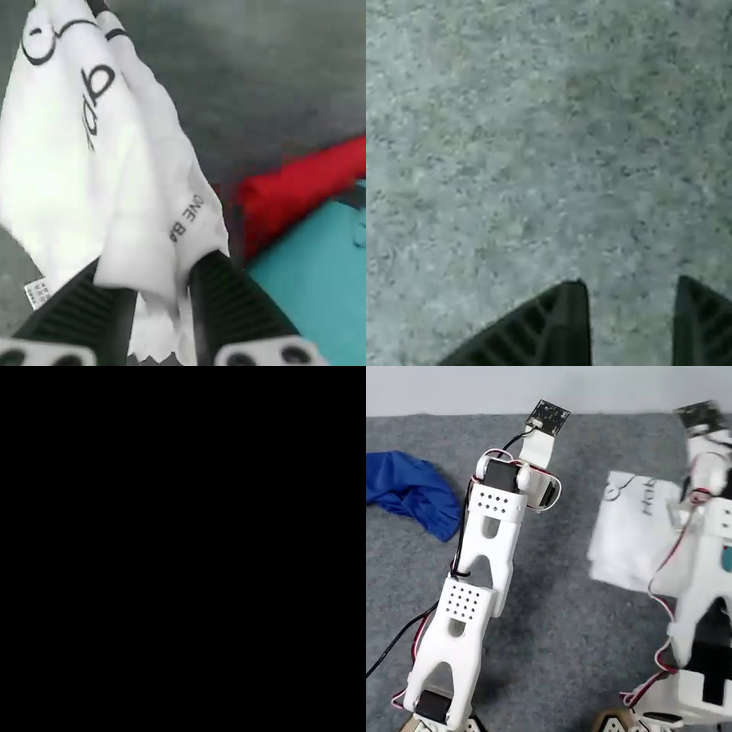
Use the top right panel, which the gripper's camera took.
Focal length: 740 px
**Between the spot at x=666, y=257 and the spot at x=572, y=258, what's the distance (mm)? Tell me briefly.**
approx 26 mm

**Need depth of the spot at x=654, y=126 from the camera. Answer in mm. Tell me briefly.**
The spot at x=654, y=126 sits about 202 mm away.

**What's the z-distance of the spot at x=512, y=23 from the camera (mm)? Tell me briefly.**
Close to 211 mm.

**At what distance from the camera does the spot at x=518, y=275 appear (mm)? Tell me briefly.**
205 mm from the camera.

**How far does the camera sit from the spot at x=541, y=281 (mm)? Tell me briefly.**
It's roughly 203 mm from the lens.

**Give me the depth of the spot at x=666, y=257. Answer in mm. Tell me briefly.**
That's 198 mm.

